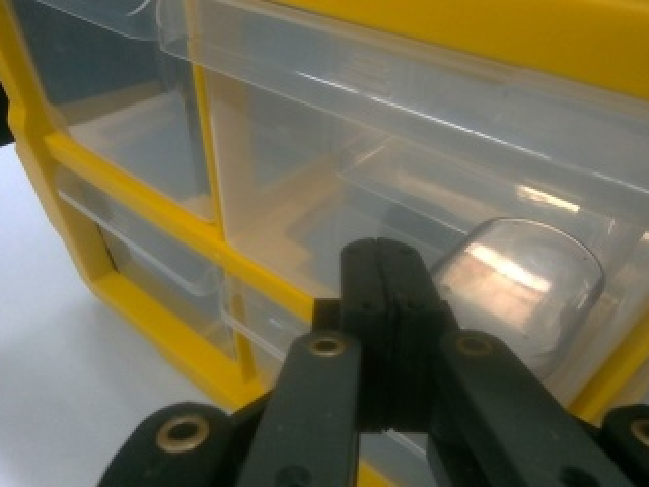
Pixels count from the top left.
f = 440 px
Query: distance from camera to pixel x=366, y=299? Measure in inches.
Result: Approx. 3.3 inches
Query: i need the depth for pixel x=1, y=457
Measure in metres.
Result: Approx. 0.217 metres
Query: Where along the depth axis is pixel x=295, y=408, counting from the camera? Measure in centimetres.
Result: Approx. 5.8 centimetres
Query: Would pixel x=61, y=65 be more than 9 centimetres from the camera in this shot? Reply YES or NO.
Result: YES
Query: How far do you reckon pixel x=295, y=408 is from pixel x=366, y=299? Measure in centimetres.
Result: Approx. 3.0 centimetres
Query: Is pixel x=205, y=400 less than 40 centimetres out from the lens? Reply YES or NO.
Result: YES
